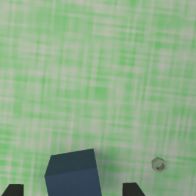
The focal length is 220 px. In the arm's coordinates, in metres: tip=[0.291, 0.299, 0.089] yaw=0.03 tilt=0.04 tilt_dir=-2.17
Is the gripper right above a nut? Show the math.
Nut: pixel (160, 168)
Spot straight below the gripper: (74, 173)
Gap right in the image: about 0.067 m
Gap up in the image: about 0.005 m
Image right, in the arm's axes = (cos(yaw), sin(yaw)) = (cos(0.03), sin(0.03)) = (1.000, 0.030)
Image up, in the arm's axes = (-sin(yaw), cos(yaw)) = (-0.030, 1.000)
Move = gap right * image right + gap up * image up = 0.067 * (1.000, 0.030) + 0.005 * (-0.030, 1.000) = (0.067, 0.007) m
Goal = tip + move = (0.291, 0.299) + (0.067, 0.007) = (0.358, 0.306) m
Length of the move = sqrt(0.067^2 + 0.007^2) = 0.067 m
Lined up (within 0.02 m)? 0.067 >= 0.02, so no
